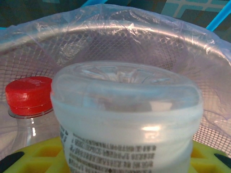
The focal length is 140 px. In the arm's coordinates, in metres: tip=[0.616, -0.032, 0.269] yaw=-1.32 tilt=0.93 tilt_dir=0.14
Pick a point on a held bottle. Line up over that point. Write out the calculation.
Held bottle: at (126, 118)
Going straight down, the gripper lands at: (117, 137)
Gap right in the image ≈ -0.003 m
Gap up in the image ≈ 0.003 m
Image right, in the arm's axes = (cos(yaw), sin(yaw)) = (cos(-1.32), sin(-1.32)) = (0.248, -0.969)
Image up, in the arm's axes = (-sin(yaw), cos(yaw)) = (0.969, 0.248)
Move = gap right × image right + gap up × image up = -0.003 × (0.248, -0.969) + 0.003 × (0.969, 0.248) = (0.002, 0.004) m
New position = tip + move = (0.616, -0.032) + (0.002, 0.004) = (0.618, -0.028) m
Distance to move = √(0.002² + 0.004²) = 0.004 m
Lined up before moving (within 0.02 m)? 0.004 < 0.02, so yes
